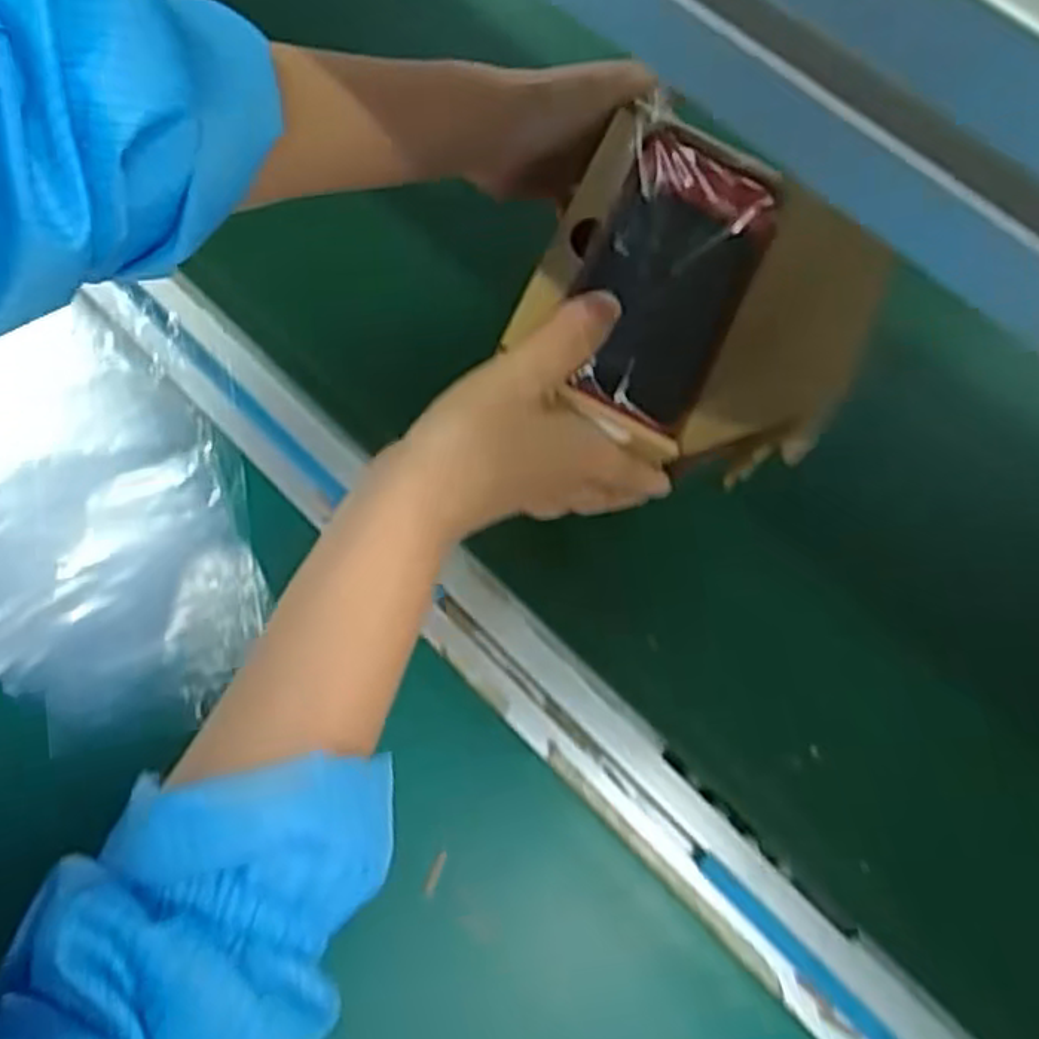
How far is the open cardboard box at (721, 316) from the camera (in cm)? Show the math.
Endpoints: (557, 226), (851, 386)
Physical size ≈ 12.9 cm
Apparent size = sqrt((851 - 557)^2 + (386 - 226)^2) = 335 px
Focal length ≈ 960 px
Depth = focal length * physical size / apparent size = 960 * 12.9 / 335 = 37.0 cm
